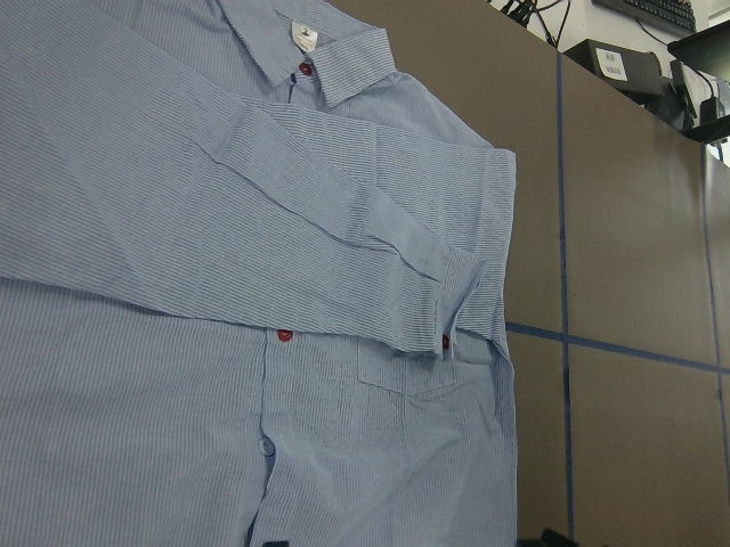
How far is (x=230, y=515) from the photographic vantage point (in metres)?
0.362

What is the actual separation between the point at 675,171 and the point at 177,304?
0.845m

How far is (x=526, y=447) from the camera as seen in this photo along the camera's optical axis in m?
0.561

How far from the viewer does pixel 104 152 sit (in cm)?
35.7

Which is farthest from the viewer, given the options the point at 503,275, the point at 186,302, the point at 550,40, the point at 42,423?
the point at 550,40

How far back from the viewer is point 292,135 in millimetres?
450

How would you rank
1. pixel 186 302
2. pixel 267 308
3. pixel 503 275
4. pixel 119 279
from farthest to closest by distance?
pixel 503 275 → pixel 267 308 → pixel 186 302 → pixel 119 279

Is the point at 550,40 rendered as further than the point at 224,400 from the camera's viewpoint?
Yes

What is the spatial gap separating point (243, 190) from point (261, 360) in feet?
0.434

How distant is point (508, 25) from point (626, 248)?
0.344 m

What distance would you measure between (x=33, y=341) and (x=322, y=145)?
26.9cm

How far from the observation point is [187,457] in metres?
0.354

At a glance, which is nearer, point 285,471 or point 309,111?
point 285,471

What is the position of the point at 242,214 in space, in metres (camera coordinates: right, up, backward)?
(-0.095, 0.048, -0.411)

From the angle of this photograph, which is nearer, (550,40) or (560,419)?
(560,419)

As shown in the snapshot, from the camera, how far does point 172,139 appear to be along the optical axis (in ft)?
1.273

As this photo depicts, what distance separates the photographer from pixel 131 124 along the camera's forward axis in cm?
37.4

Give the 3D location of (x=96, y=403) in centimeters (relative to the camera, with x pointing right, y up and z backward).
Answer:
(-16.8, -8.0, -33.1)

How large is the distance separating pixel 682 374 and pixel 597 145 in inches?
14.15

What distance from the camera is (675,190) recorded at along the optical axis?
0.866m

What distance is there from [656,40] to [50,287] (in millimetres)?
1295

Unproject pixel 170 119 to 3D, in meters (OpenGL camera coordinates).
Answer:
(-0.143, 0.116, -0.390)

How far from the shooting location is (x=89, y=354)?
1.095 ft
